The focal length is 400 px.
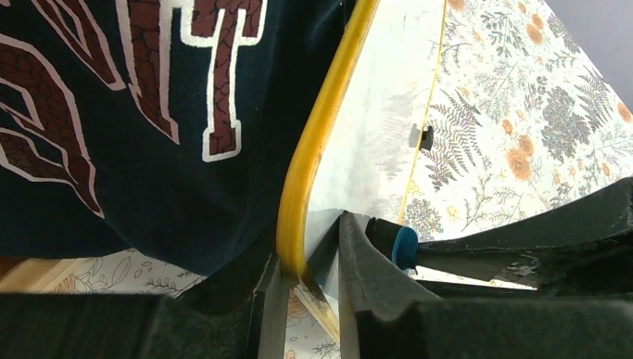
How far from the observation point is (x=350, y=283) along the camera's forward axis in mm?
83

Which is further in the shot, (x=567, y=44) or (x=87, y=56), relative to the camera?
(x=567, y=44)

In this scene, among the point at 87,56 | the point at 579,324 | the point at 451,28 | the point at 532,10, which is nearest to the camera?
the point at 579,324

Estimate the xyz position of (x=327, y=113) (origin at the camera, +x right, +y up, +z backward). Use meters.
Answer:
(0.003, 0.017, -0.103)

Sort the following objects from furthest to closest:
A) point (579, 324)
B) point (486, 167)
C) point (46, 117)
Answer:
point (486, 167)
point (46, 117)
point (579, 324)

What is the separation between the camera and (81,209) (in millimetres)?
214

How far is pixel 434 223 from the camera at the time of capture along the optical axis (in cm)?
43.0

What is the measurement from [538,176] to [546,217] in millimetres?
429

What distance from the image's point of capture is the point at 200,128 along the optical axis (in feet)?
0.334

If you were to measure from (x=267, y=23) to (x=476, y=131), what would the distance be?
0.465 m

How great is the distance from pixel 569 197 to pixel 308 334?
0.441 meters

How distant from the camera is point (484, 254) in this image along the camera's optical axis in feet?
0.593

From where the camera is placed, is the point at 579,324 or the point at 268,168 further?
the point at 268,168

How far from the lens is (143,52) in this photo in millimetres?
82

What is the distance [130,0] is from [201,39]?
0.015 meters

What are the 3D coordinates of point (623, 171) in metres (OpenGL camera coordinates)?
(0.507, 0.014, -0.648)

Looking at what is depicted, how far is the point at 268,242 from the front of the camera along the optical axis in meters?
0.108

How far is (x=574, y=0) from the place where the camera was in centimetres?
72.8

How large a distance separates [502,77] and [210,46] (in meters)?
0.586

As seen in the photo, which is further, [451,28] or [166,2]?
[451,28]

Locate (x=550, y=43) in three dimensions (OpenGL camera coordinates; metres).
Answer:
(0.408, 0.237, -0.678)

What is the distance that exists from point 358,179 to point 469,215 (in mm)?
335

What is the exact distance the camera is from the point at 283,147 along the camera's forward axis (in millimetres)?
139
